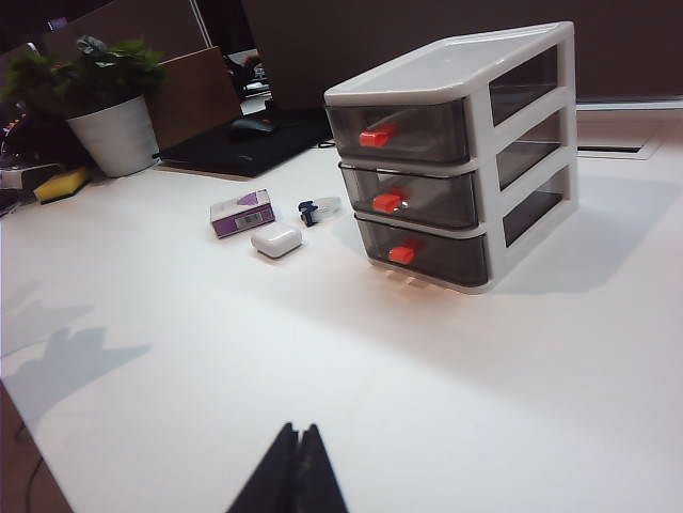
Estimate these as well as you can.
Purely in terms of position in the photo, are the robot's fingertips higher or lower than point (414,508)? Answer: The robot's fingertips are higher in the photo.
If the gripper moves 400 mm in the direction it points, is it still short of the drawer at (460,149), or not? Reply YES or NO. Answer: NO.
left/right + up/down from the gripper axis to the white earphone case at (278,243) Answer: Shift 71 mm to the left and 170 mm down.
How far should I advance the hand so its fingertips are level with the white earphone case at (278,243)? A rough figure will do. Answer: About 370 mm, forward only.
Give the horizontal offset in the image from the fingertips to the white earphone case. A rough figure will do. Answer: From here, 71 mm to the left.
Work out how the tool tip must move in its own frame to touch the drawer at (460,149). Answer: The hand-frame displacement from the fingertips to the drawer at (460,149) is 77 mm to the right, 24 mm down and 243 mm forward.
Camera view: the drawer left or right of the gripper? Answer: Confirmed: right.
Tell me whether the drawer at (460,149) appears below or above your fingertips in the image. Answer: In the image, the drawer at (460,149) is above the fingertips.
